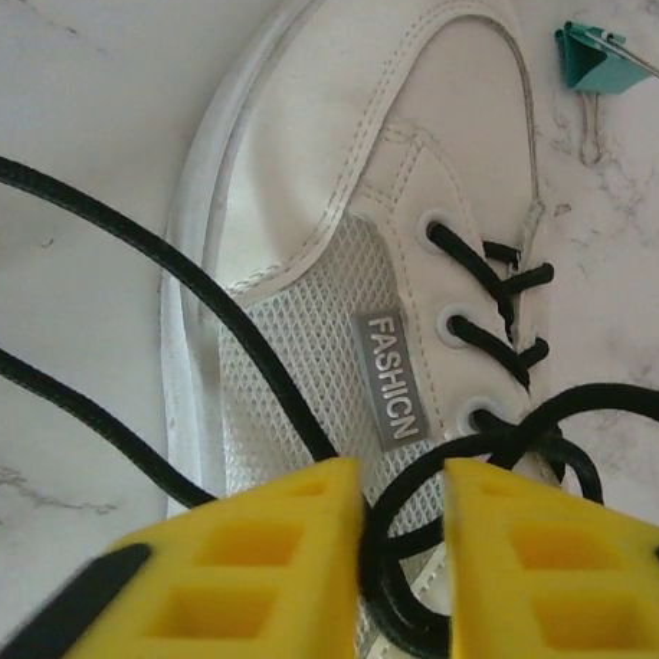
how long is the little grey label actually, not in the image
Measure in cm. Use a full sentence.
Answer: End to end, the little grey label spans about 2.5 cm.
I want to know how far the sneaker at (358, 199) is from the camera. Measure in cm. Use a full sentence.
Answer: The sneaker at (358, 199) has a depth from the camera of 10.5 cm.
Estimate, in the real 3D scene, the distance from the sneaker at (358, 199) to the small green binder clip at (597, 62). Measure in cm. Use a full sentence.
Answer: The vector from the sneaker at (358, 199) to the small green binder clip at (597, 62) has a length of 17.8 cm.
